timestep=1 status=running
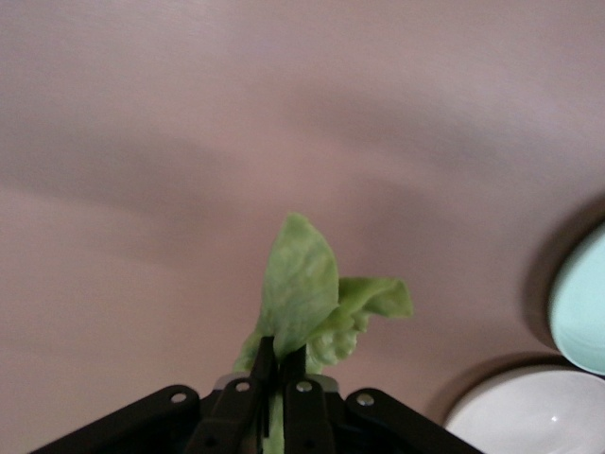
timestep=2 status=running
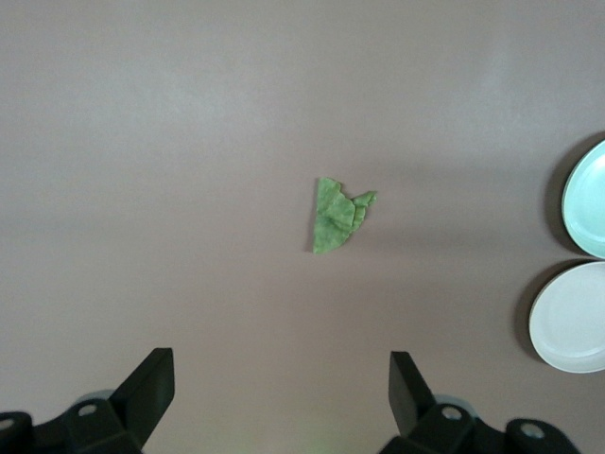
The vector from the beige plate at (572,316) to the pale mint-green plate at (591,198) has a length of 199 mm.
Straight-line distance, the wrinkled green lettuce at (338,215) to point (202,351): 334 mm.
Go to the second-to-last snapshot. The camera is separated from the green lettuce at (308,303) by 143 mm.
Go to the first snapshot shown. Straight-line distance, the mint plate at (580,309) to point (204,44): 397 mm.
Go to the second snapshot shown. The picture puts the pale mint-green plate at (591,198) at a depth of 555 mm.
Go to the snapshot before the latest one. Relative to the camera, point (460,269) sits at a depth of 331 mm.
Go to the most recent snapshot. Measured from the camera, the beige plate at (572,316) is 604 mm away.
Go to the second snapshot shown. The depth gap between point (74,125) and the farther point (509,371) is 100 mm.
